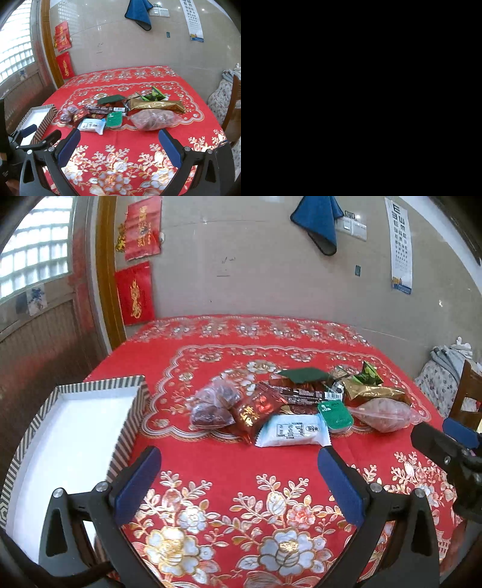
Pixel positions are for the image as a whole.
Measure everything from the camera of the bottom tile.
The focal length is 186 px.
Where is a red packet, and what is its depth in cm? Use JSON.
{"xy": [256, 411], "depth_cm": 22.1}
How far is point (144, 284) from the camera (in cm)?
57.0
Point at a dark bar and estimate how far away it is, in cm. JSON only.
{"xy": [304, 393], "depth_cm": 25.6}
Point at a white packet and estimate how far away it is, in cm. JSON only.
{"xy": [291, 431], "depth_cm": 20.9}
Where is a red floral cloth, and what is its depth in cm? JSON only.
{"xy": [241, 497], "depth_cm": 16.3}
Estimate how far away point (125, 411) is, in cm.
24.7
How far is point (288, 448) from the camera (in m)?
0.211
